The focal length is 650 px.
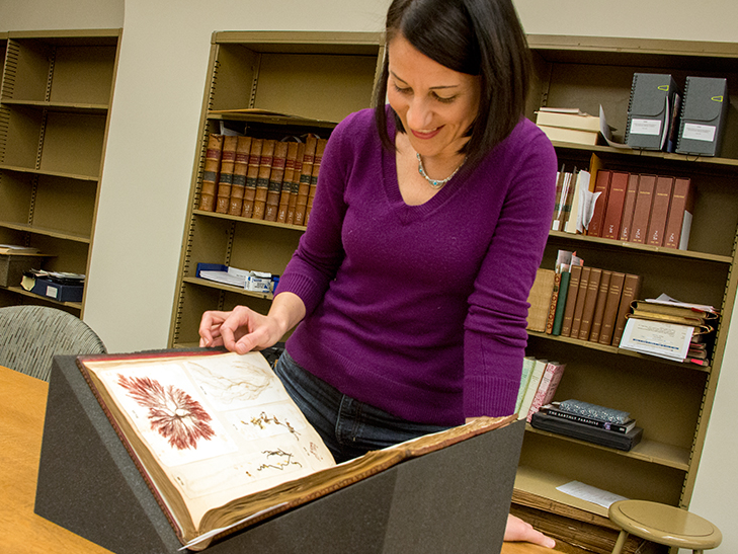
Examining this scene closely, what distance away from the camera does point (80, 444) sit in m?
0.58

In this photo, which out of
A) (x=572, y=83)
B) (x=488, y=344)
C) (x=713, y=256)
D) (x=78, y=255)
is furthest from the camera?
(x=78, y=255)

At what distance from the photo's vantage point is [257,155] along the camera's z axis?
312cm

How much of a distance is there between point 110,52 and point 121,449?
4.14 meters

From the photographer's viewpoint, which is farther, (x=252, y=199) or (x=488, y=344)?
(x=252, y=199)

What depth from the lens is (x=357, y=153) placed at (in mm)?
1036

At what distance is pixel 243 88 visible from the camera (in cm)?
341

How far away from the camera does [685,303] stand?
2.49 metres

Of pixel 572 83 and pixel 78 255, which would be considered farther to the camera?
pixel 78 255

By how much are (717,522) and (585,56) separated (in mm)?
1839

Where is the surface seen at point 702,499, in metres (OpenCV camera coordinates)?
(1.20, 0.80, 2.40)

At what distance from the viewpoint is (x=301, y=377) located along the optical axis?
105 cm

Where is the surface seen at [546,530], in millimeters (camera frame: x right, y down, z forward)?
(661, 946, 2466)

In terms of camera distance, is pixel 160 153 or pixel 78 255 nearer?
pixel 160 153

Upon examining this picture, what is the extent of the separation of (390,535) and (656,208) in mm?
2277

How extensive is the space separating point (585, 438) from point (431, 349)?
5.60ft

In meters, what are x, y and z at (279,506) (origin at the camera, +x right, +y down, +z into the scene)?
(-0.07, 0.17, 0.48)

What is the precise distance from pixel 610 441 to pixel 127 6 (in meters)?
3.27

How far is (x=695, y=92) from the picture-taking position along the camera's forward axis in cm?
232

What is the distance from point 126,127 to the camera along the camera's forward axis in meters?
3.56

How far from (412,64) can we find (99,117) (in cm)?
384

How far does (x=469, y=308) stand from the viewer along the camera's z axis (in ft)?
3.05

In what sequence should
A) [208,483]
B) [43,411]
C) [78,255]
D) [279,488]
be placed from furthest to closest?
[78,255]
[43,411]
[208,483]
[279,488]
